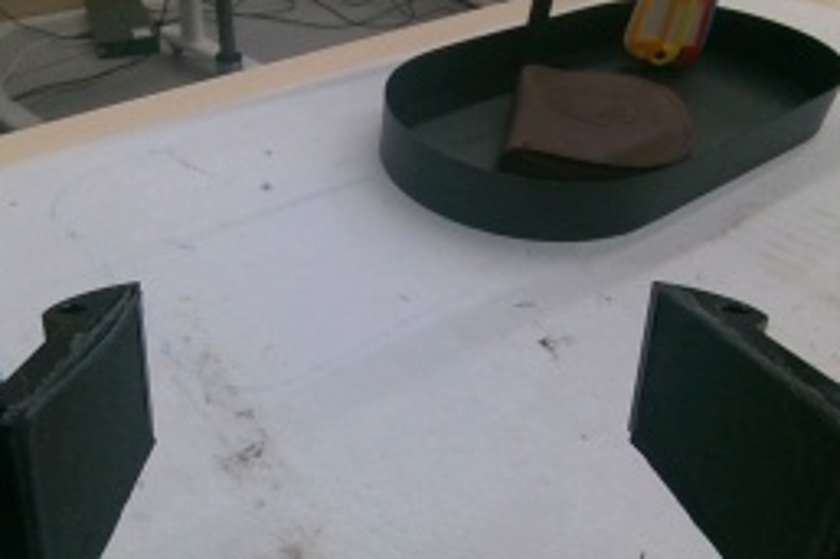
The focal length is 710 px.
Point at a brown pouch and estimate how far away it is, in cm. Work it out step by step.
Location: (603, 125)
Edges: (515, 119), (690, 135)
Apparent size = √((690 - 515)² + (135 - 119)²) = 176 px
Real size ≈ 8.3 cm
Depth = focal length × real size / apparent size = 710 × 8.3 / 176 = 33.5 cm
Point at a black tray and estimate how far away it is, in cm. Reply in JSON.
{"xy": [766, 80], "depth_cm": 43.9}
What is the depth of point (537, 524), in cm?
20.9
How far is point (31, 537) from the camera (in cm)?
7.1
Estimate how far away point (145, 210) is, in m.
0.330
